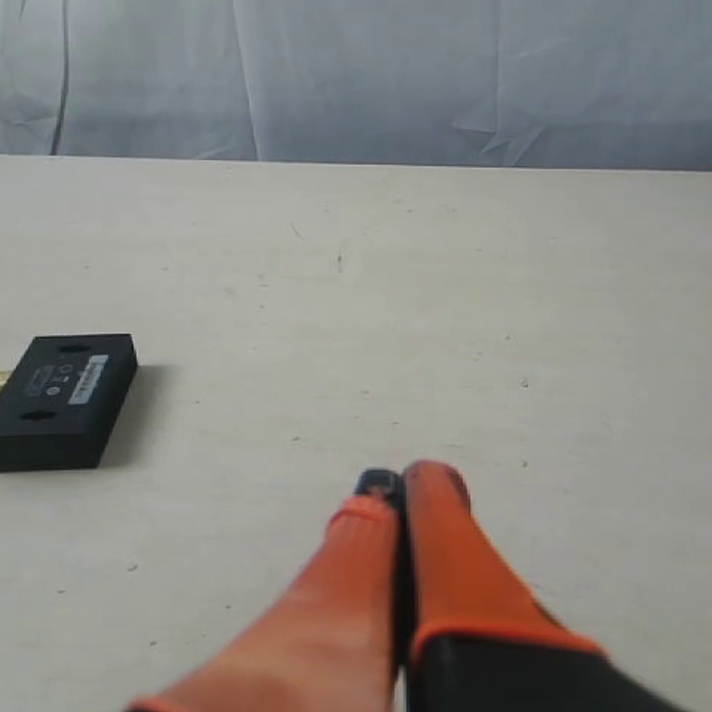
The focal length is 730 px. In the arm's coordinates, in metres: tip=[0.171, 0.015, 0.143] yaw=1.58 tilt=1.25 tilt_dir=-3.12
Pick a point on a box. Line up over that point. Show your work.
Box: at (58, 399)
Going straight down, the gripper lands: below the picture
Offset right in the picture ≈ -0.174 m
Offset up in the picture ≈ 0.189 m
Picture right, in the arm's axes = (cos(yaw), sin(yaw)) = (cos(1.58), sin(1.58)) = (-0.009, 1.000)
Picture up, in the arm's axes = (-sin(yaw), cos(yaw)) = (-1.000, -0.009)
Move = offset right * picture right + offset up * picture up = -0.174 * (-0.009, 1.000) + 0.189 * (-1.000, -0.009) = (-0.187, -0.176) m
Goal = tip + move = (0.171, 0.015) + (-0.187, -0.176) = (-0.016, -0.161) m
Length of the move = sqrt((-0.187)^2 + (-0.176)^2) = 0.257 m
Lined up already (within 0.02 m)? 0.257 >= 0.02, so no
